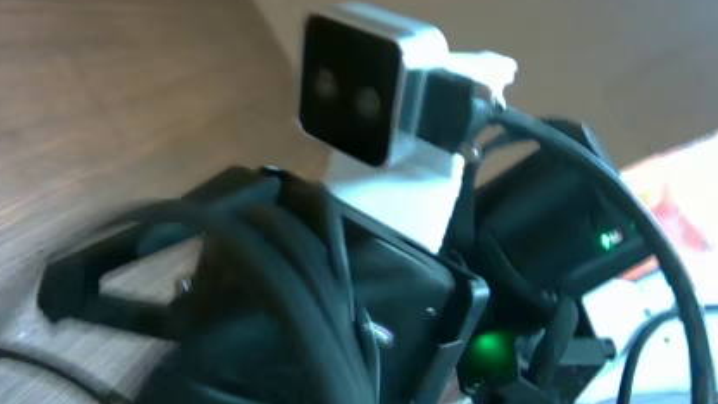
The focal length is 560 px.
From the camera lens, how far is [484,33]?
0.835 meters

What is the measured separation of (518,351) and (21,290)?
0.949 feet

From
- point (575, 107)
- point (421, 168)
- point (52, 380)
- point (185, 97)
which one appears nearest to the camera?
point (421, 168)

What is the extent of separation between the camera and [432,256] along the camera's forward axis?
0.564 ft

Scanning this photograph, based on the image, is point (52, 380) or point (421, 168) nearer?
point (421, 168)

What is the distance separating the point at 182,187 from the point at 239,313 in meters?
0.417

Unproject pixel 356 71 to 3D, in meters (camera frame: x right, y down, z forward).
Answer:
(-0.001, -0.039, 0.169)

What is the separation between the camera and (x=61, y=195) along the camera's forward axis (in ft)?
1.293

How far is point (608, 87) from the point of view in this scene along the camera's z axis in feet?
2.727

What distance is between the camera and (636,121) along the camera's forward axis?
2.765 ft

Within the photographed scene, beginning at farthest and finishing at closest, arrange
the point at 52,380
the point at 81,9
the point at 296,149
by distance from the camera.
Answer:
the point at 296,149 > the point at 81,9 > the point at 52,380

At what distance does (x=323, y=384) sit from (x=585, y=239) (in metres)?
0.171

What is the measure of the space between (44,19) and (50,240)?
19.8 centimetres

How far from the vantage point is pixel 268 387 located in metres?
0.139

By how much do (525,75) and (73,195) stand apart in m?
0.660

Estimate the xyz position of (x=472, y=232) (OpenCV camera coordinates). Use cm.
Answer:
(5.0, 1.3, 24.4)

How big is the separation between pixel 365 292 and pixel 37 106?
36.4 centimetres

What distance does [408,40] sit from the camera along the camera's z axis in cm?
16.0

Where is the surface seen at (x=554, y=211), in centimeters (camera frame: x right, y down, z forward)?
(8.1, 0.4, 22.9)

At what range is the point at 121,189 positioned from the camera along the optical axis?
1.476ft

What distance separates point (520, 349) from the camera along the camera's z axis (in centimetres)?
26.5

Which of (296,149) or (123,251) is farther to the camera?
(296,149)

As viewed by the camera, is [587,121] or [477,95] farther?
[587,121]
